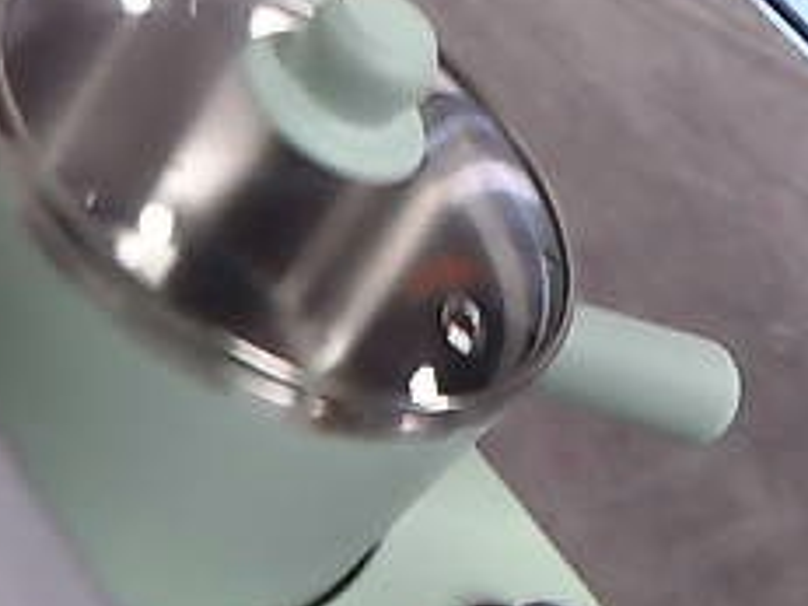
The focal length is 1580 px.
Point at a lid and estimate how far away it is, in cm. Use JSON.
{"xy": [239, 131], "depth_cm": 35.9}
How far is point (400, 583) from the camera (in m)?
0.43
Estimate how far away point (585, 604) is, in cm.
46.7
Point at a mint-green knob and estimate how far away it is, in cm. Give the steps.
Location: (341, 78)
Edge pixels: (315, 14), (408, 174)
Size in the image = sqrt((408 - 315)^2 + (174 - 14)^2) = 185 px
Physical size ≈ 4.3 cm
Distance from the camera = focal length * physical size / size in the image = 1580 * 4.3 / 185 = 36.7 cm
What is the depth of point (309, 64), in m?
0.36
